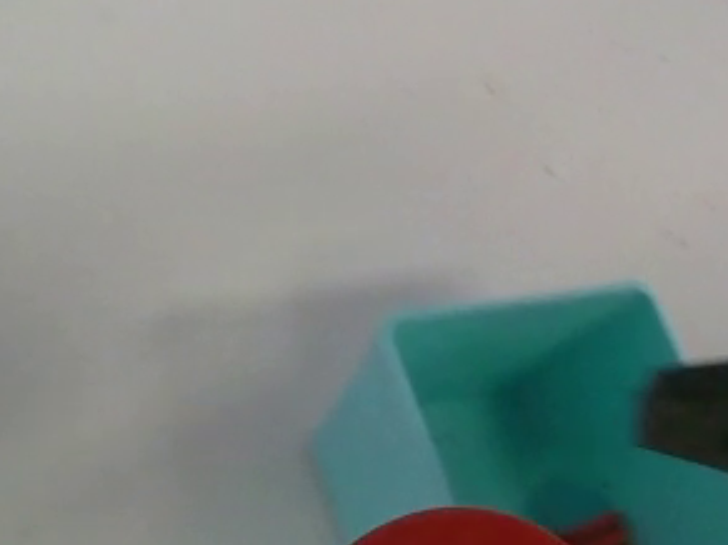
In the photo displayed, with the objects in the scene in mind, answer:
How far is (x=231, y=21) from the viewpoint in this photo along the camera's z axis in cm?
38.8

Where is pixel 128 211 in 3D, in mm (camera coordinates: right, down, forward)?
(-75, -19, 327)

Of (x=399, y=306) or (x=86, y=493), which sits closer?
(x=86, y=493)

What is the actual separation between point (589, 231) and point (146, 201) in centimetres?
19.3

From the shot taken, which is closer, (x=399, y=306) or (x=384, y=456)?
(x=384, y=456)

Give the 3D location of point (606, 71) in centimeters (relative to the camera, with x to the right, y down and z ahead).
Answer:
(12.2, -10.1, 48.7)

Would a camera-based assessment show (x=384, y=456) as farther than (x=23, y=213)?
No

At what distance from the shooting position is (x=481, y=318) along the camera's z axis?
0.939ft

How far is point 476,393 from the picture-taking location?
344 millimetres

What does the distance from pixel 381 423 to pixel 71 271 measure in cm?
11.1

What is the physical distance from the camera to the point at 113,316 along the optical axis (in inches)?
12.05

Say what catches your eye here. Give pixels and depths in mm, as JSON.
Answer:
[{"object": "teal open box", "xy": [509, 393], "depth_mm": 351}]

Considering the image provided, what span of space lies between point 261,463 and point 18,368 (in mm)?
75

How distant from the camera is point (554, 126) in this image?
17.61 inches

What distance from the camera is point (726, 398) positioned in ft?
0.454

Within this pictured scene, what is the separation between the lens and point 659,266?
434 millimetres

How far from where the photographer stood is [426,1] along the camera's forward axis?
0.448 metres

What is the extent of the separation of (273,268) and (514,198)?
0.121 meters
